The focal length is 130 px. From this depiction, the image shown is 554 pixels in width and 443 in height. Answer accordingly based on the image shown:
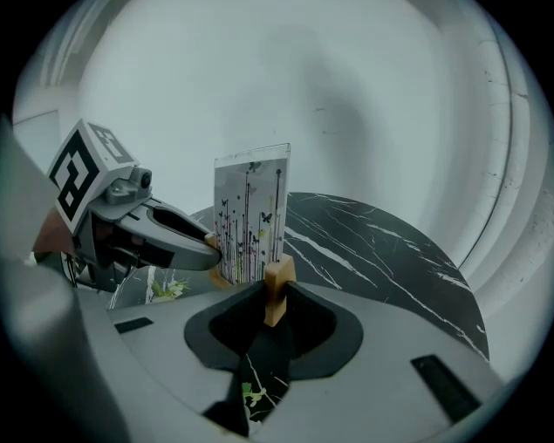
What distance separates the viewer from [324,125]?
354 mm

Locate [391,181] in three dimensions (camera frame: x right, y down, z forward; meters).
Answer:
(0.427, -0.148, 0.388)

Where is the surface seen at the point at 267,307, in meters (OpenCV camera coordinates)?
(-0.009, 0.077, 0.106)

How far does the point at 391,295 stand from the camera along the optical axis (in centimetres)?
13.1

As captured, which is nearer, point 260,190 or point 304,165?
point 260,190

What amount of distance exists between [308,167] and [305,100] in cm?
22.6

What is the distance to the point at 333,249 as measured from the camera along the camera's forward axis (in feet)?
0.739

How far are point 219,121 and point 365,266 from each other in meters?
0.613

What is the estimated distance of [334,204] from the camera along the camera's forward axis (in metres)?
0.372

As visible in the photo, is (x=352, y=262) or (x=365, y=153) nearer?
(x=352, y=262)

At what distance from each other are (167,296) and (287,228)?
0.257 metres

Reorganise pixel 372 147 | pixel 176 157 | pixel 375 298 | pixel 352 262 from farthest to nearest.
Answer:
pixel 176 157
pixel 372 147
pixel 352 262
pixel 375 298

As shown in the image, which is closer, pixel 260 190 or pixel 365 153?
pixel 260 190

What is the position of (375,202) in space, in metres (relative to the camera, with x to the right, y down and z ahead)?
(0.388, -0.073, 0.445)

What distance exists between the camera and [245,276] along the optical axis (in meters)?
0.127

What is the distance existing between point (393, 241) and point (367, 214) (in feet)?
0.356

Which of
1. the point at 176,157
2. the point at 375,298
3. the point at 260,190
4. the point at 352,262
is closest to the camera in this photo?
the point at 260,190

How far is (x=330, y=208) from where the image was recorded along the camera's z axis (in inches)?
13.94

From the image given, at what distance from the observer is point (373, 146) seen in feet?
1.134

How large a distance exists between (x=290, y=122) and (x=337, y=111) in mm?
157

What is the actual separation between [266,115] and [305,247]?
436 millimetres

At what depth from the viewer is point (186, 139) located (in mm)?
445

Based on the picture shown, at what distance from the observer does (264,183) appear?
108mm
